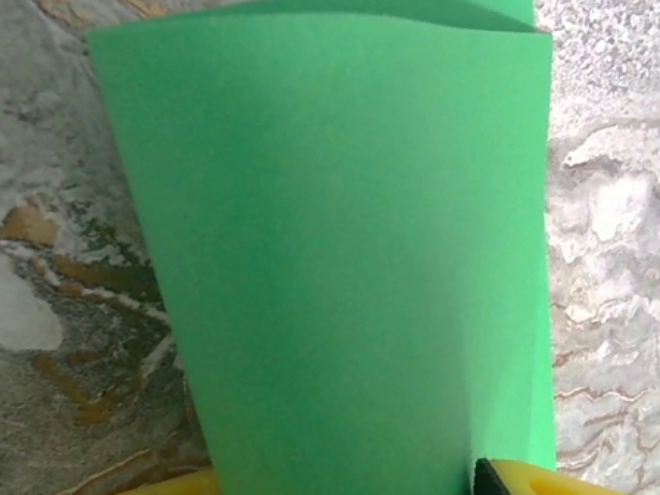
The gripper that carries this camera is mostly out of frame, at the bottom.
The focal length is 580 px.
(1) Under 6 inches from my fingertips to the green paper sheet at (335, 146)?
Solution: yes
